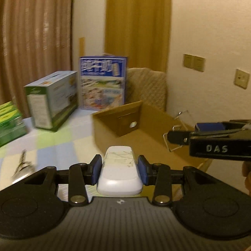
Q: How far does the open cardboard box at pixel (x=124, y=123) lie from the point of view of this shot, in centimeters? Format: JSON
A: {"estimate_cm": 54.4}
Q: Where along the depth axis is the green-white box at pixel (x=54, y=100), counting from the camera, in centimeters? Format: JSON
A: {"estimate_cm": 52.0}
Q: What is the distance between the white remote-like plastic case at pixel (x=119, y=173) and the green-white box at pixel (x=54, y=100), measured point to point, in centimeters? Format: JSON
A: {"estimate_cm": 51.1}
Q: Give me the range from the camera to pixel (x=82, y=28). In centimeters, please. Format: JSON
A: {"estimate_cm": 90.2}
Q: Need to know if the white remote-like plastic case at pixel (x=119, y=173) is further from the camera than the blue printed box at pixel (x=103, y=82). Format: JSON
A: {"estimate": false}
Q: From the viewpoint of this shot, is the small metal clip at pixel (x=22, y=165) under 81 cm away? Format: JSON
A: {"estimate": true}
